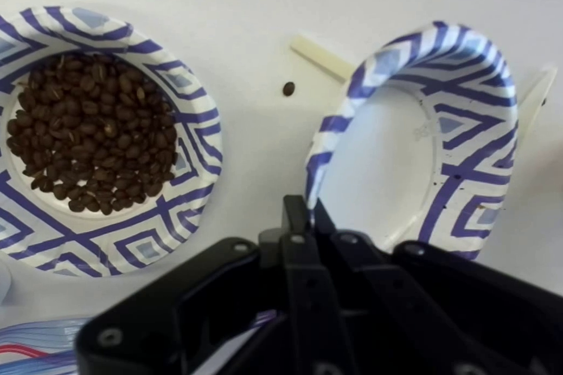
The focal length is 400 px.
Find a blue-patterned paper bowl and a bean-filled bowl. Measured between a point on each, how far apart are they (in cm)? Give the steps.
Blue-patterned paper bowl: at (87, 244), depth: about 24.4 cm
Bean-filled bowl: at (75, 118), depth: about 22.6 cm
Difference in the image plane: about 7.4 cm
Depth difference = 24.4 - 22.6 = 1.8 cm
Straight-line distance = sqrt(difference in the image plane^2 + depth difference^2) = sqrt(7.4^2 + 1.8^2) = 7.6 cm
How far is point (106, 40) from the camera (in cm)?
19.9
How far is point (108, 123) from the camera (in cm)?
22.8
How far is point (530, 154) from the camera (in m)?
0.280
